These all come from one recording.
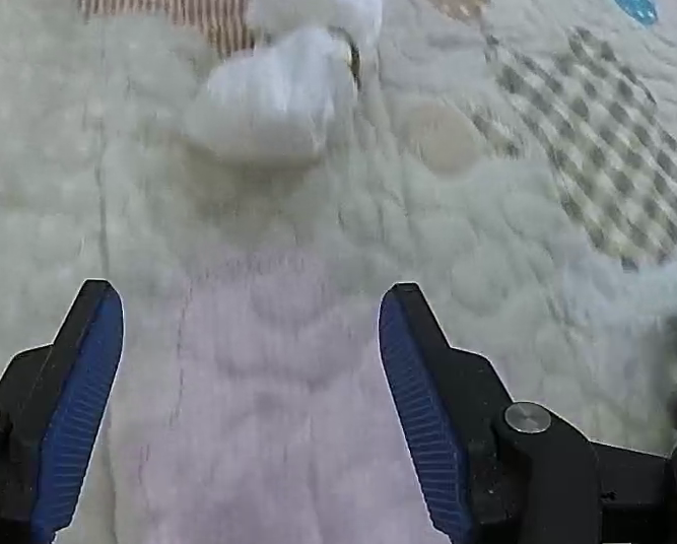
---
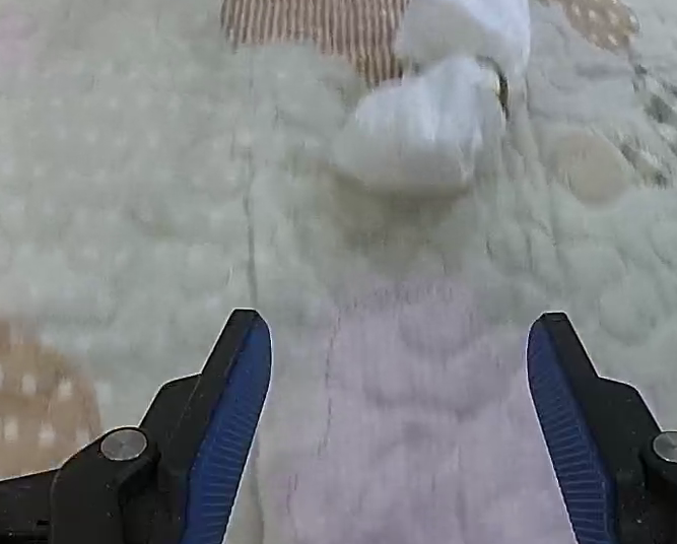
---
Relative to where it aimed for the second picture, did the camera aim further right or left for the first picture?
right
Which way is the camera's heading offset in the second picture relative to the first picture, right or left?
left
